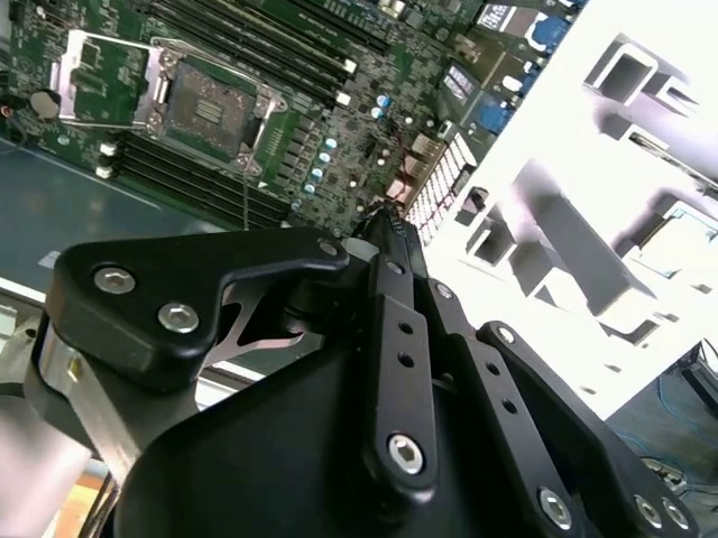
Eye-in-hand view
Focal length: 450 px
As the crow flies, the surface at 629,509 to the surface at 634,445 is 2.138 m.
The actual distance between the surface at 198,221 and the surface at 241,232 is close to 0.297 m.
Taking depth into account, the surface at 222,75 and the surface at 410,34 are 0.135 m apart.
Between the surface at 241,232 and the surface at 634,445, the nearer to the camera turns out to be the surface at 241,232.
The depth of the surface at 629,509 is 0.078 m.
